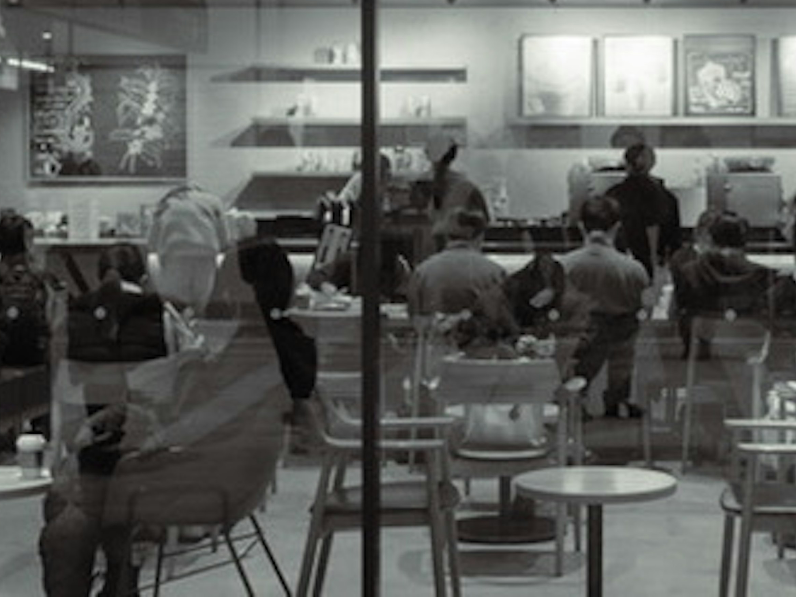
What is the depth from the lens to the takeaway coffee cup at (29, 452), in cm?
444.1
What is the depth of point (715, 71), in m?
5.609
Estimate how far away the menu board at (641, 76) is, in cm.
567.2
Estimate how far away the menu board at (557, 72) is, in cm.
571.1
